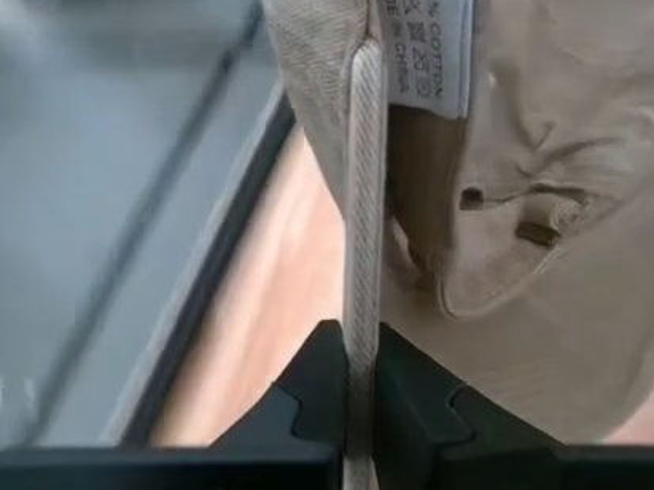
the spot at [218, 237] vs the spot at [653, 360] nearer camera	spot at [653, 360]
real distance the spot at [653, 360] to the spot at [244, 339] (m)	0.297
the spot at [473, 247]/the spot at [244, 339] closer to camera	spot at [473, 247]
the spot at [110, 140] depth (from camera) (m)	2.252
depth to the spot at [66, 137] (m)	2.377
